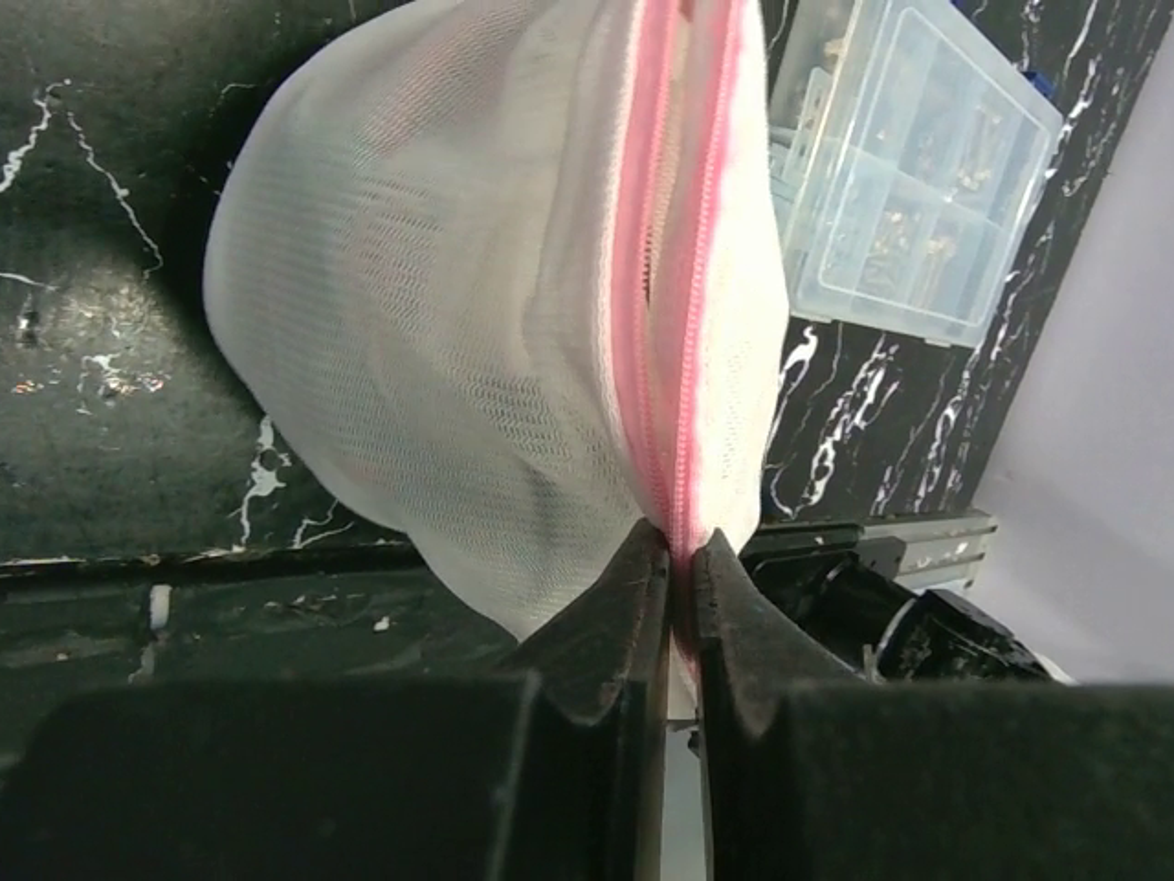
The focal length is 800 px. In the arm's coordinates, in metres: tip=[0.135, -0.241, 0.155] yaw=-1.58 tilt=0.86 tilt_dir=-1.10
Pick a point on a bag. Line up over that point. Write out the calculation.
Bag: at (498, 294)
Where the gripper would land: (339, 339)
Gap right in the picture ≈ -0.005 m (measured parallel to the ground, though from here the point appears right of the landing spot)
Gap up in the picture ≈ 0.039 m
Picture right, in the arm's axes = (cos(yaw), sin(yaw)) = (cos(-1.58), sin(-1.58)) = (-0.009, -1.000)
Picture up, in the arm's axes = (-sin(yaw), cos(yaw)) = (1.000, -0.009)
Move = gap right × picture right + gap up × picture up = -0.005 × (-0.009, -1.000) + 0.039 × (1.000, -0.009) = (0.039, 0.005) m
Target = tip + move = (0.135, -0.241) + (0.039, 0.005) = (0.174, -0.236) m
Length of the move = √(0.039² + 0.005²) = 0.039 m
Lined up before the move (within 0.02 m)? 0.039 ≥ 0.02, so no
